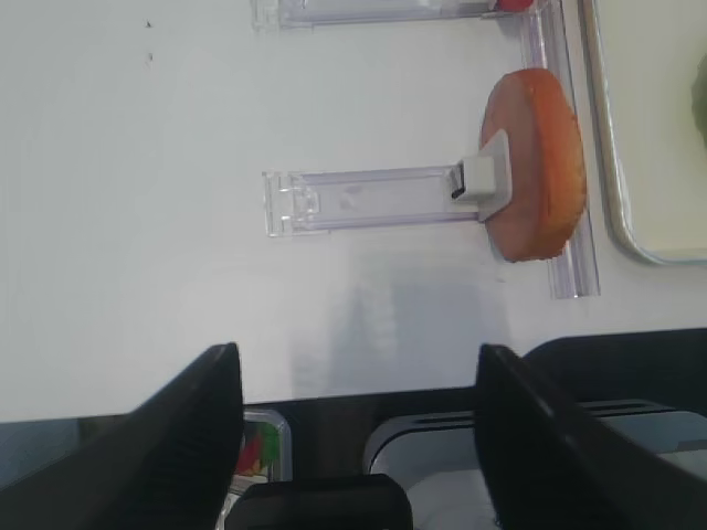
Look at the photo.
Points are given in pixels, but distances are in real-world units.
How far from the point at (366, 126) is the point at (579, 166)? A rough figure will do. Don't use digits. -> fourteen centimetres
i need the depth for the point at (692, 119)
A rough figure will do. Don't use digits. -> thirty-three centimetres
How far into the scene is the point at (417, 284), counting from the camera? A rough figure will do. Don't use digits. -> thirty-two centimetres
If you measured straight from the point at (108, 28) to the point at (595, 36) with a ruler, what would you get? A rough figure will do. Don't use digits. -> twenty-nine centimetres
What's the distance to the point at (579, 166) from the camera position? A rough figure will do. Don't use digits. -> twenty-three centimetres
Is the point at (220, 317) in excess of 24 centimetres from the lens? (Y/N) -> Y
